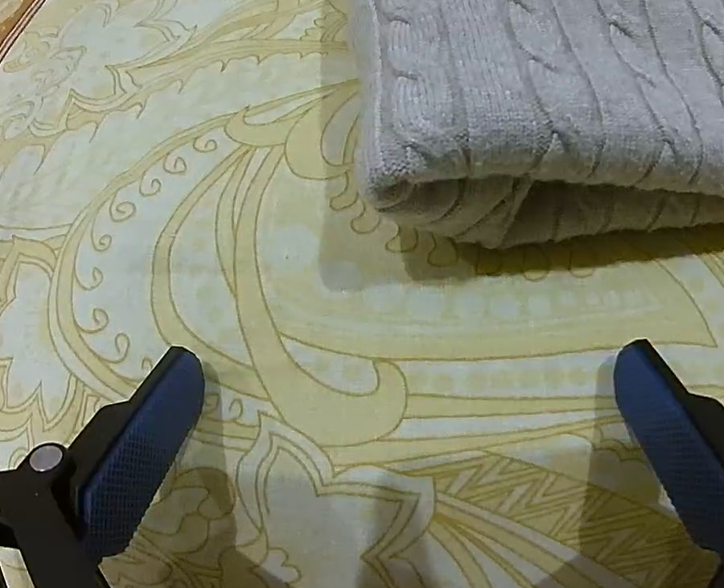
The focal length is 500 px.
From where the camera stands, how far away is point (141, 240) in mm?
138

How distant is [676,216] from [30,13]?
0.339m

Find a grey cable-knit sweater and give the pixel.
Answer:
(638, 40)

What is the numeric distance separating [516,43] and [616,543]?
0.119m

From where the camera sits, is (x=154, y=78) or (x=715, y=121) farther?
(x=154, y=78)

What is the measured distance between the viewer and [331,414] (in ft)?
0.381

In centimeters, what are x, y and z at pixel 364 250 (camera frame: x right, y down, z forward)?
(0.1, -1.1, 13.1)

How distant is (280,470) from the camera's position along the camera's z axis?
0.112 m

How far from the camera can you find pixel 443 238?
131 mm

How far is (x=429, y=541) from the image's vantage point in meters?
0.103

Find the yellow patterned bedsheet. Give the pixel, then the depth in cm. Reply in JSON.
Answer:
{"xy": [171, 201], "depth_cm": 14.2}

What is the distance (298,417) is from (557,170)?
8.1cm

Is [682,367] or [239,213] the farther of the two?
[239,213]

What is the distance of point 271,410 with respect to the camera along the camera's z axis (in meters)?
0.118

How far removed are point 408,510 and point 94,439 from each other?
68 mm

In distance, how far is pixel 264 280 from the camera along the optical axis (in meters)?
0.130

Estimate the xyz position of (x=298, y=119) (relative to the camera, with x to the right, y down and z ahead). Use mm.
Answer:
(-21, -55, 150)

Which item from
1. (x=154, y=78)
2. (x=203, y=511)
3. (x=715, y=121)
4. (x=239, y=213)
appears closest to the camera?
(x=715, y=121)

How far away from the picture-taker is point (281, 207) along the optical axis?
138mm
